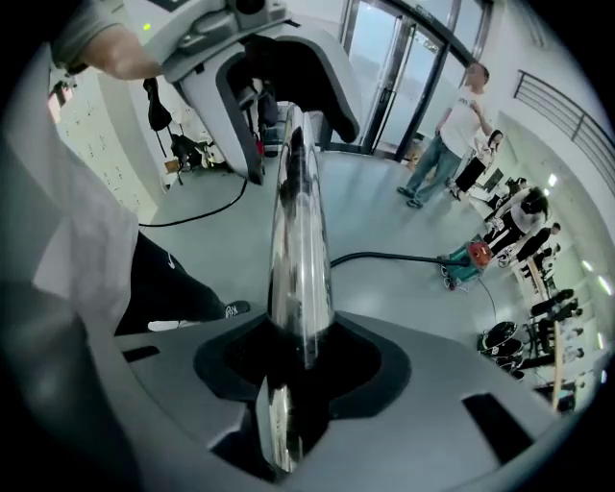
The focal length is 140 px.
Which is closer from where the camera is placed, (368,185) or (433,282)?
(433,282)

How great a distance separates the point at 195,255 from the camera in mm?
980

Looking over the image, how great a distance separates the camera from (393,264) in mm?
1122

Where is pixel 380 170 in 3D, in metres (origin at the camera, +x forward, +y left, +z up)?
(2.131, -1.276, 1.176)

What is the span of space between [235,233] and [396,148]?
325.3 centimetres

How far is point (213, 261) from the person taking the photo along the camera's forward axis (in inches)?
38.33

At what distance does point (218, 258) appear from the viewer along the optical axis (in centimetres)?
99.5

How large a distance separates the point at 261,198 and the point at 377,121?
2.34 m

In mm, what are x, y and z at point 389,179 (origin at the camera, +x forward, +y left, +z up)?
(2015, -1366, 980)

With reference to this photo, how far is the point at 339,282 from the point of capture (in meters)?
0.99

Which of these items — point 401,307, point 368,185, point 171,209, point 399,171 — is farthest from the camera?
point 399,171

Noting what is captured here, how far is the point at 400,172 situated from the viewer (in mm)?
2254

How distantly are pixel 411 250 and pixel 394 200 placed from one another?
776 mm

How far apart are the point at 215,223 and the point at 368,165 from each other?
7.816 feet

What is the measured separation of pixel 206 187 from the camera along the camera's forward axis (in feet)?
4.65

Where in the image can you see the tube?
(300, 231)

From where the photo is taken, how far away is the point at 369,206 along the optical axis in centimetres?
152.6

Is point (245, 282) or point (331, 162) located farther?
point (331, 162)
